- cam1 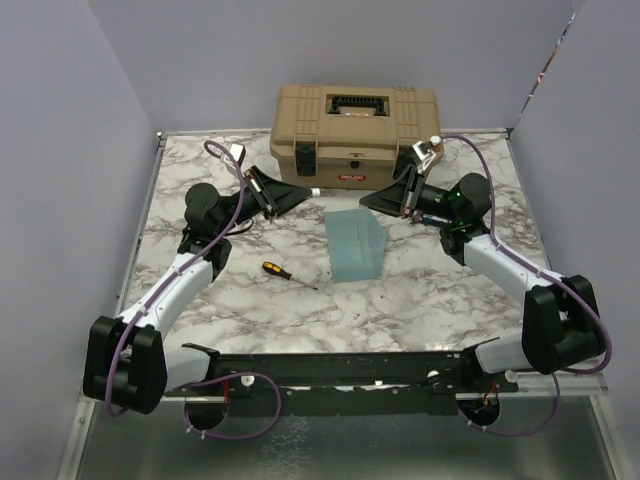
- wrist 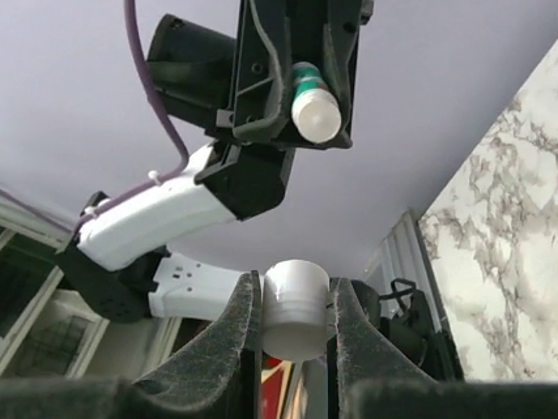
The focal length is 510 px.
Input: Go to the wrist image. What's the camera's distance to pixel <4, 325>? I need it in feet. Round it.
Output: 8
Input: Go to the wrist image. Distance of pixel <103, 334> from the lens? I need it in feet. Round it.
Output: 9
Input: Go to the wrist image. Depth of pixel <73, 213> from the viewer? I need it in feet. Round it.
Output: 3
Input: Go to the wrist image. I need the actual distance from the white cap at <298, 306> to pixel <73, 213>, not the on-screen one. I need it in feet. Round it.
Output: 3
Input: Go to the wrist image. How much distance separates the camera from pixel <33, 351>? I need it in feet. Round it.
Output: 9
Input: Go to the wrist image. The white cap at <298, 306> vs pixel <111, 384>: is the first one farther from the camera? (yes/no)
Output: yes
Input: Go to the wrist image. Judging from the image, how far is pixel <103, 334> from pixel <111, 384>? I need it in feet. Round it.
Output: 9
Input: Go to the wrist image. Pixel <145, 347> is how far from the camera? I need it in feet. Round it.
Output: 9
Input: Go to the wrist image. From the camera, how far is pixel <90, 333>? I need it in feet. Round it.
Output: 9
